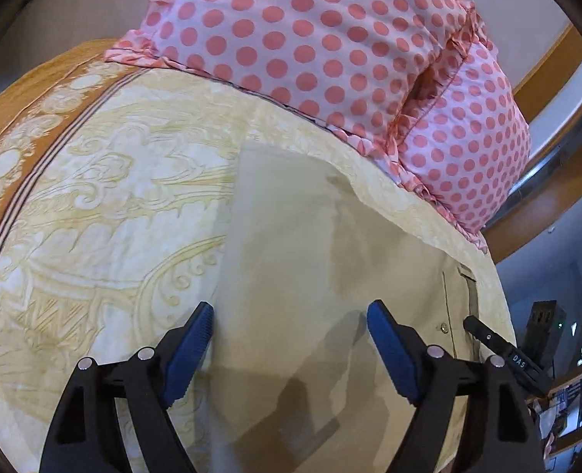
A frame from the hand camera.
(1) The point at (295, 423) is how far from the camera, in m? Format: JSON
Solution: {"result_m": 0.091}
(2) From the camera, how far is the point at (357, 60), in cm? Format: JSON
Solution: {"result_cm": 25.8}
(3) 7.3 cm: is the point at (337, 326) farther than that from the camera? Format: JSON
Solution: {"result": true}
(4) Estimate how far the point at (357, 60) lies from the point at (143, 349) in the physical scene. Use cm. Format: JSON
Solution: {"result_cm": 37.7}
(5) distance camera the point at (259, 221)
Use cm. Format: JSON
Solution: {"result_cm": 14.2}
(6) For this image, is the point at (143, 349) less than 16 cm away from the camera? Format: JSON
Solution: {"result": true}
